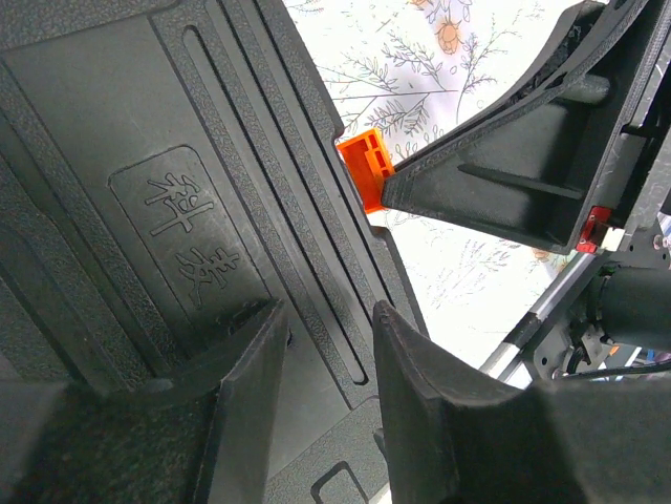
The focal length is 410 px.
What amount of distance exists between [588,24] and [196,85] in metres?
0.160

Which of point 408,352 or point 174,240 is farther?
point 174,240

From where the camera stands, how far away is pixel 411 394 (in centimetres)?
7.8

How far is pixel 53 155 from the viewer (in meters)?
0.110

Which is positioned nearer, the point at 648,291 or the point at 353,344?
the point at 353,344

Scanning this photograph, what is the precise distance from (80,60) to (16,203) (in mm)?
43

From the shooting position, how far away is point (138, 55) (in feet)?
0.390

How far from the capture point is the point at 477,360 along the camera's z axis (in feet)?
0.933

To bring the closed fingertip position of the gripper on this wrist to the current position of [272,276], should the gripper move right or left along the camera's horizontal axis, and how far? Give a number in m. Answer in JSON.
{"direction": "left", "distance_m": 0.019}

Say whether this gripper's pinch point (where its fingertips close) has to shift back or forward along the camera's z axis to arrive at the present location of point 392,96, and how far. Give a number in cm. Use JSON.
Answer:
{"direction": "forward", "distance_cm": 9.3}

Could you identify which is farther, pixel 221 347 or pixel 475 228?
pixel 475 228

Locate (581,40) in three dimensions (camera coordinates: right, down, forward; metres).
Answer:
(0.103, -0.091, 0.169)

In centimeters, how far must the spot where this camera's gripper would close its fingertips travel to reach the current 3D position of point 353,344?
2.1

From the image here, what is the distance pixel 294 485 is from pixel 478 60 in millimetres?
275

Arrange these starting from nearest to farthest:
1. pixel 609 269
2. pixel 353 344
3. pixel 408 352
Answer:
1. pixel 408 352
2. pixel 353 344
3. pixel 609 269

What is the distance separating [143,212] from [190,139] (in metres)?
0.027

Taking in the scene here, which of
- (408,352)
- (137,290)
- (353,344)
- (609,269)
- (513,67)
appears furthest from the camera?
(609,269)

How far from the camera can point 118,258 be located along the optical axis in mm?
119

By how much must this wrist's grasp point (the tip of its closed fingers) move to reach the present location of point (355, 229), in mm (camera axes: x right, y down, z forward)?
(11, -30, 8)

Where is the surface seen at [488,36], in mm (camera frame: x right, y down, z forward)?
(104, -153, 278)

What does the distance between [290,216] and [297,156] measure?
0.070 ft

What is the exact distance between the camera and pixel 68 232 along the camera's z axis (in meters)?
0.112

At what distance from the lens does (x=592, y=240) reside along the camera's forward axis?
16.2 centimetres

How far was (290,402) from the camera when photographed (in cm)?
14.7

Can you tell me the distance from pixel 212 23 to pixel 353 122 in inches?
4.48

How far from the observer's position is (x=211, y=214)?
13.2 cm

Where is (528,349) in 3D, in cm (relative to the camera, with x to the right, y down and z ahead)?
(14.3, 6.8, 30.3)
